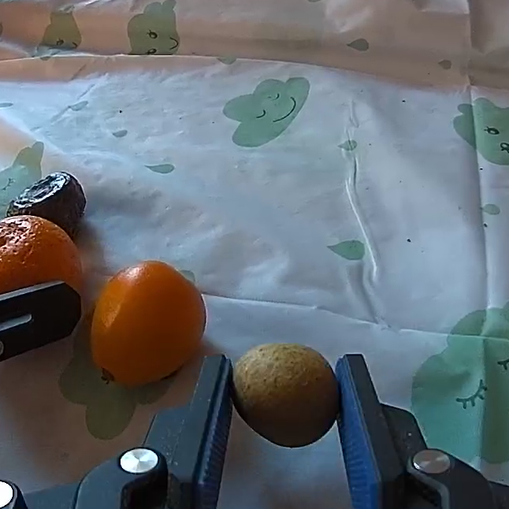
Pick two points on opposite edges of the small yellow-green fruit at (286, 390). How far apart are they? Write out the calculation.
True span ≈ 2.5 cm
Edges: (286, 343), (286, 446)
Apparent span = 446 - 343 = 103 px
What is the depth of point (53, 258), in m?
0.15
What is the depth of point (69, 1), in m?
0.34
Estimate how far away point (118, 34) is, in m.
0.33
